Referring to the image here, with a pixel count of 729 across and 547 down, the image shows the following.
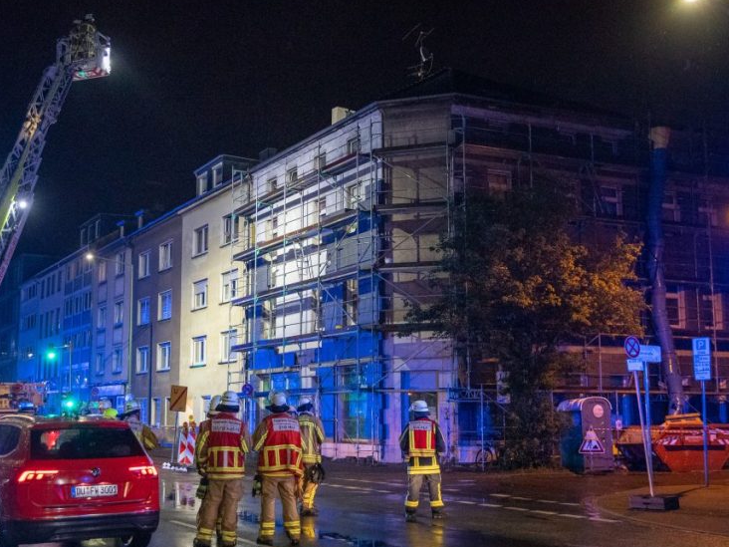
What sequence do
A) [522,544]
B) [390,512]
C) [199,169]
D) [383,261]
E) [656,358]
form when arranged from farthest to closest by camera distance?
[199,169] > [383,261] > [656,358] > [390,512] > [522,544]

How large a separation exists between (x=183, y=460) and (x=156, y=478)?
48.3ft

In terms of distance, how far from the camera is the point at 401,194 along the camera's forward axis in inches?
1219

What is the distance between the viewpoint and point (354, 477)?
76.8 ft

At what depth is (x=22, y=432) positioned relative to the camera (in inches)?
385

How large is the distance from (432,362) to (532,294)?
5907mm

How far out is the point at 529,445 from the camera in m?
25.4

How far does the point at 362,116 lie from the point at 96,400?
93.5 feet

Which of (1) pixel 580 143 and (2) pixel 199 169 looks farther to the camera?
(2) pixel 199 169

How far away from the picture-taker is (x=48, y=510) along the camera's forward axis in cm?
920

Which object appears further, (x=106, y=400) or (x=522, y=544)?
(x=106, y=400)

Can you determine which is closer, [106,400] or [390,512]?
[390,512]

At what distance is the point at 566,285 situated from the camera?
976 inches

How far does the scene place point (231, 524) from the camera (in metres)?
10.3

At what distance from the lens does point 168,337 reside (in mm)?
45009

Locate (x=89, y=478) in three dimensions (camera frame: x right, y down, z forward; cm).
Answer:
(-290, 216, 950)

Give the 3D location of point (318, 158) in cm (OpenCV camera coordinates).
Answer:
(-174, -428, 3448)

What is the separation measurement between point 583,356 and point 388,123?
10.0 meters

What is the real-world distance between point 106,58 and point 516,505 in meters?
17.7

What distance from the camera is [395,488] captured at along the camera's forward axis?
20005mm

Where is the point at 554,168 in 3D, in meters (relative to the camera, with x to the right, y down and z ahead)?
(6.45, -3.56, 31.84)

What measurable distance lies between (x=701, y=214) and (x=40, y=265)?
57640mm

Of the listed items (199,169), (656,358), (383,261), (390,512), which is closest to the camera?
(390,512)
